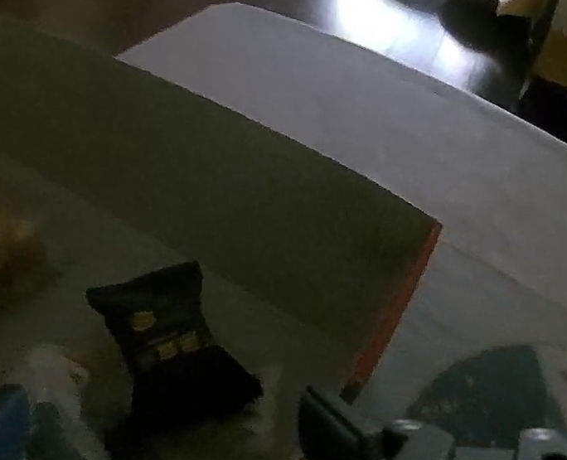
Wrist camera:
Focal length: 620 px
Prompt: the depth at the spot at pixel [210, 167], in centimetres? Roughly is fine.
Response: Measured from the camera, the spot at pixel [210, 167] is 29 cm away.

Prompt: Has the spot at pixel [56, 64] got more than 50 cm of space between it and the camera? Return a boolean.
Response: False

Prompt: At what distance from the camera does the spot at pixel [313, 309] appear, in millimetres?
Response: The spot at pixel [313, 309] is at a depth of 310 mm.

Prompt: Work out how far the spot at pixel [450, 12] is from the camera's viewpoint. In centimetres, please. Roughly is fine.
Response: The spot at pixel [450, 12] is at a depth of 233 cm.

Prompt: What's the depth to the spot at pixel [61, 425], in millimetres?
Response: The range from the camera to the spot at pixel [61, 425] is 212 mm.

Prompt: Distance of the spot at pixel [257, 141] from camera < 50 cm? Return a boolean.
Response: True

